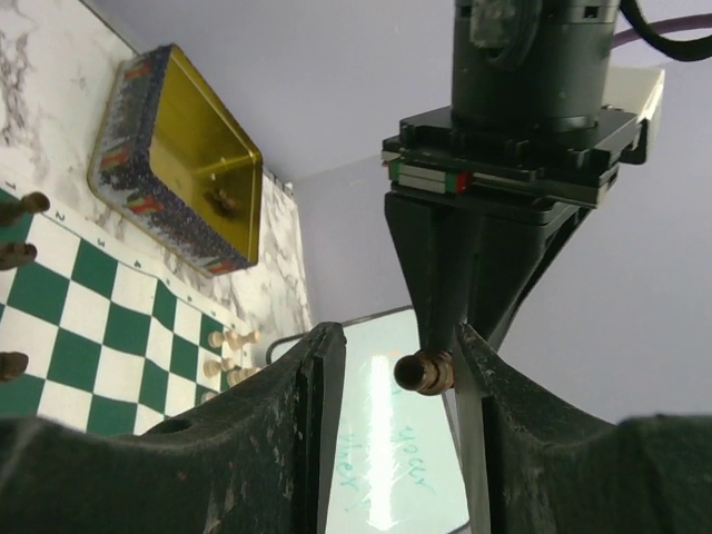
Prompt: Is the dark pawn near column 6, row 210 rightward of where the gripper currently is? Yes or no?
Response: No.

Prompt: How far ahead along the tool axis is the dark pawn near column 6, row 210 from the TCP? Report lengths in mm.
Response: 140 millimetres along the approach axis.

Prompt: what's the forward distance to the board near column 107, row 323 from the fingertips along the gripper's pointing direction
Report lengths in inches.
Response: That'd be 4.9 inches.

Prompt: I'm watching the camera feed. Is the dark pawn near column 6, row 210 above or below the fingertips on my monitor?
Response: In the picture, the dark pawn near column 6, row 210 is above the fingertips.

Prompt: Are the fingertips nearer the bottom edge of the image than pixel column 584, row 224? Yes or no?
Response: Yes.

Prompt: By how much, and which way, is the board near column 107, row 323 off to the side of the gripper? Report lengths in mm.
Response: Looks like 228 millimetres to the left.

